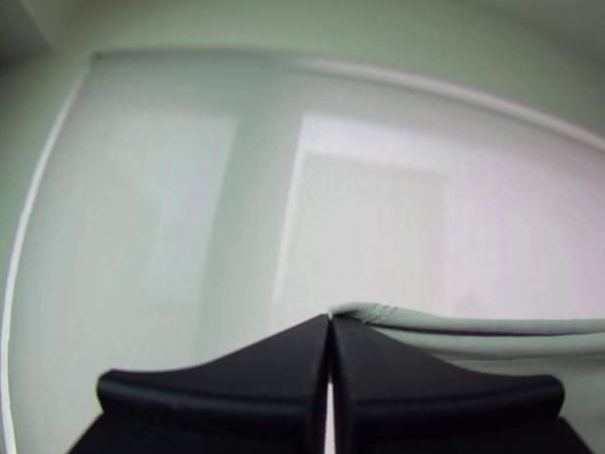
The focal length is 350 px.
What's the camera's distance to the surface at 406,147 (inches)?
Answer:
25.6 inches
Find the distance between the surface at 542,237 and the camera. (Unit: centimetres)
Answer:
60.6 centimetres
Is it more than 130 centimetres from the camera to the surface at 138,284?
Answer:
no
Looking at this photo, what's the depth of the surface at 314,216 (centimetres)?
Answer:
61.2 centimetres
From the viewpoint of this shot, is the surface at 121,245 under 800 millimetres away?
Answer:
yes
